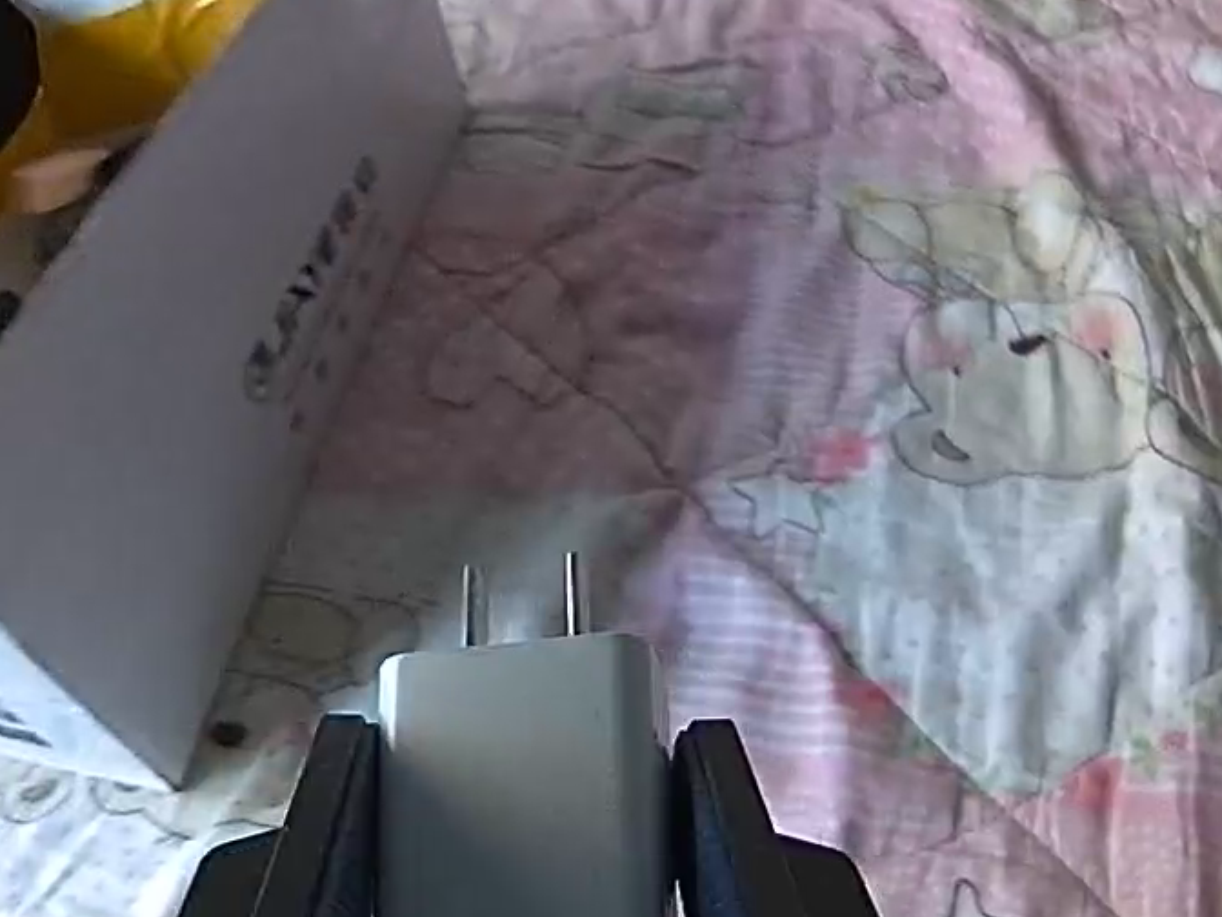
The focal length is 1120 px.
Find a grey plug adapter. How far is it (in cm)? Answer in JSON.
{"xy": [526, 866], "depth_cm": 10.5}
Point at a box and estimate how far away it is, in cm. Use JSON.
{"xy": [60, 579], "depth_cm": 23.0}
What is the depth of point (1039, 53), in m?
0.388
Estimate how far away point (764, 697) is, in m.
0.251
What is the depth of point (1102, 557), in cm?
24.9
